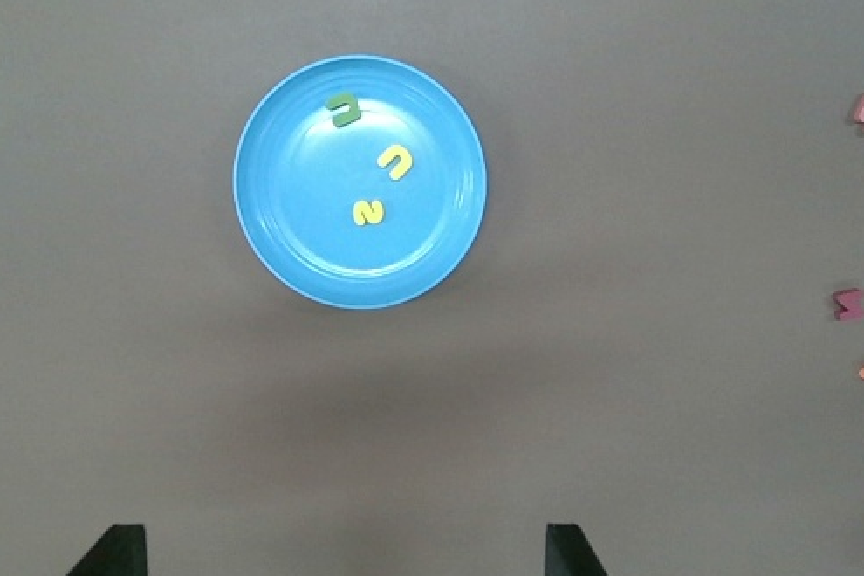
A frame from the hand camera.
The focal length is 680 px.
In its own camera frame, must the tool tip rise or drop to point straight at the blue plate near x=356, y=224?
Go up.
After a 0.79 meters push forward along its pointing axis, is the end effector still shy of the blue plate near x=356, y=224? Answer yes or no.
no
